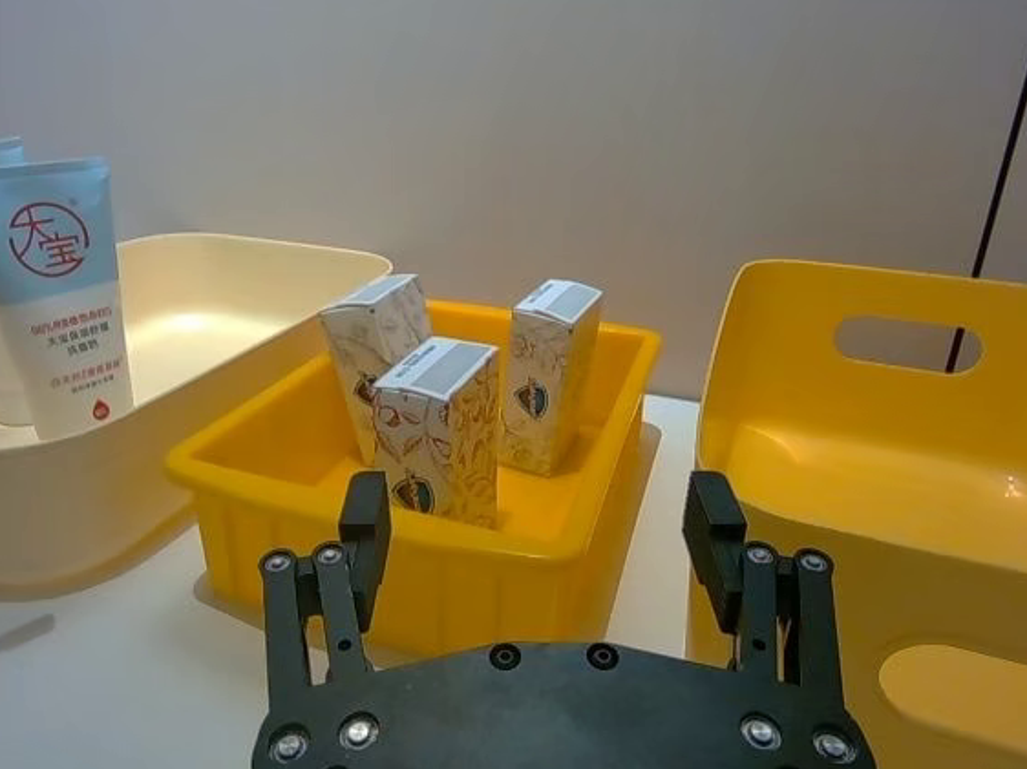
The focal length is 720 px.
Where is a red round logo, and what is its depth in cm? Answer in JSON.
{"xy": [50, 236], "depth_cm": 36.3}
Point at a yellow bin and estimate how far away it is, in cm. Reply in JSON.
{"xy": [932, 479], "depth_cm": 43.0}
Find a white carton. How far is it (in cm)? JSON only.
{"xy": [437, 404], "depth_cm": 28.5}
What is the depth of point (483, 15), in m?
0.485
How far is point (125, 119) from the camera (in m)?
0.629
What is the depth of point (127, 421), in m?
0.319
